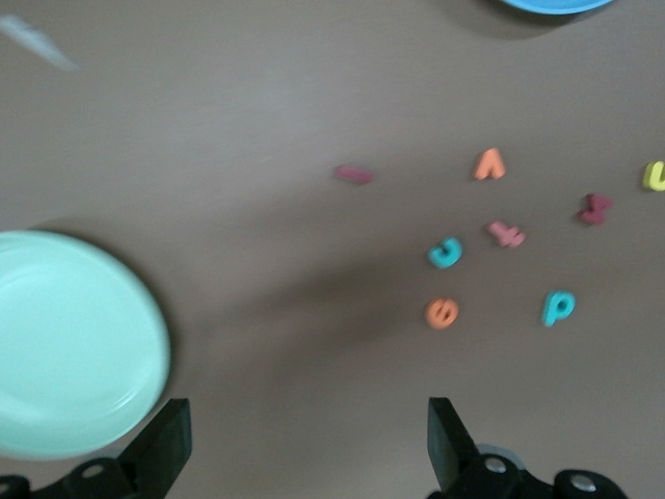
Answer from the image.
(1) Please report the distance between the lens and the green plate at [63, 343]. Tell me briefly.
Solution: In camera coordinates, the green plate at [63, 343] has a depth of 0.343 m.
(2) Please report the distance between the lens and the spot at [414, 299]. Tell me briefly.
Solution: In camera coordinates, the spot at [414, 299] has a depth of 0.369 m.
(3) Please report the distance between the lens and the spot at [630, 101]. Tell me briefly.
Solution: In camera coordinates, the spot at [630, 101] has a depth of 0.344 m.
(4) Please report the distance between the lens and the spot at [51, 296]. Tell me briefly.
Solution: In camera coordinates, the spot at [51, 296] has a depth of 0.333 m.
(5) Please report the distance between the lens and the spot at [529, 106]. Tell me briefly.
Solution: In camera coordinates, the spot at [529, 106] has a depth of 0.338 m.
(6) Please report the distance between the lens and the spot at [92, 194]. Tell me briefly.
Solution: In camera coordinates, the spot at [92, 194] has a depth of 0.323 m.
